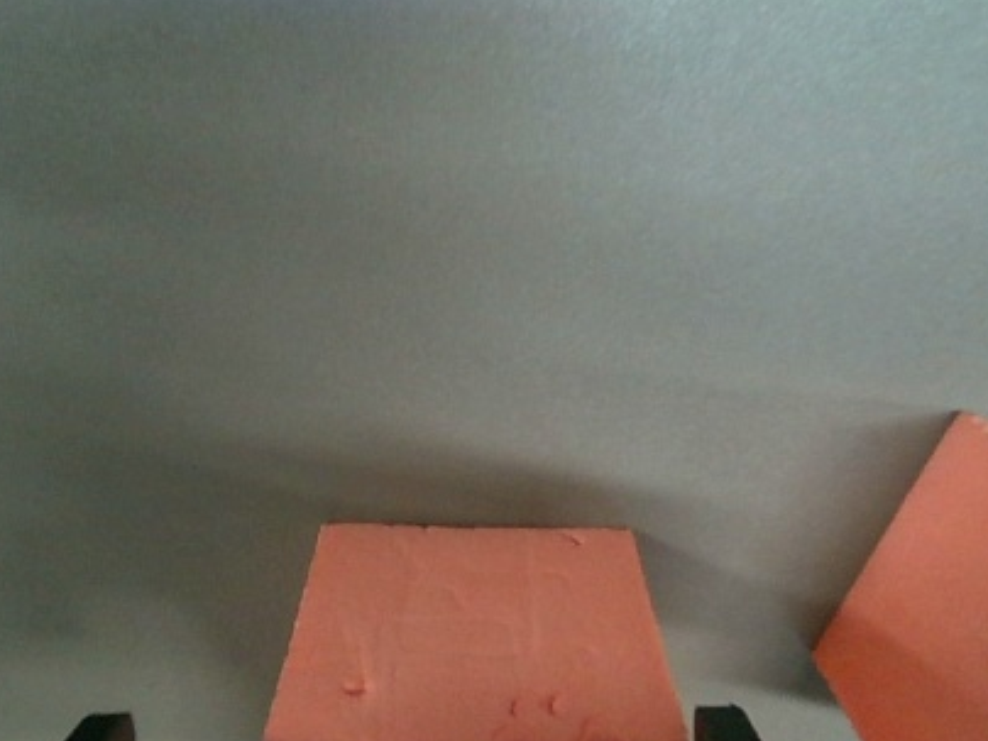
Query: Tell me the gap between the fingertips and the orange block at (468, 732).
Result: I'd put it at 1.1 inches.
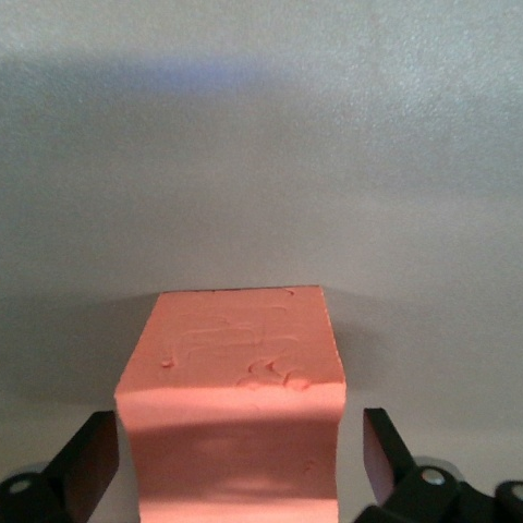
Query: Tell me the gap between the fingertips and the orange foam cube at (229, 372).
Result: I'd put it at 2.3 inches.
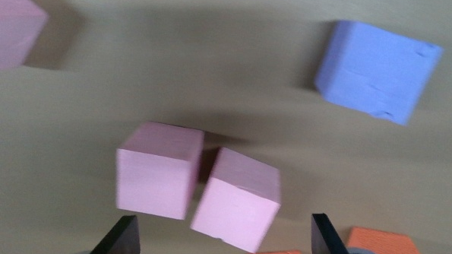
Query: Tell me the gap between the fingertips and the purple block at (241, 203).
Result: I'd put it at 3.4 inches.
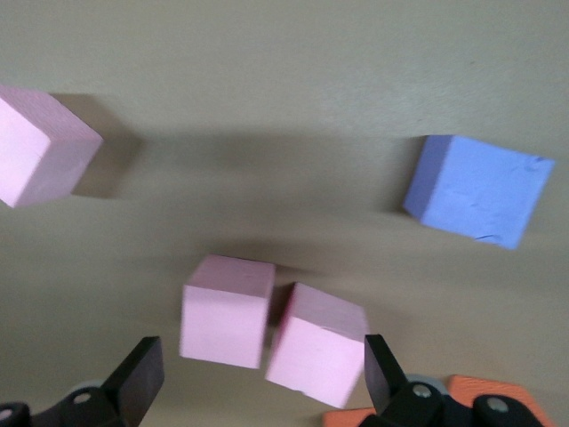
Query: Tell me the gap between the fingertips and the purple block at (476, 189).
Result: I'd put it at 6.2 inches.
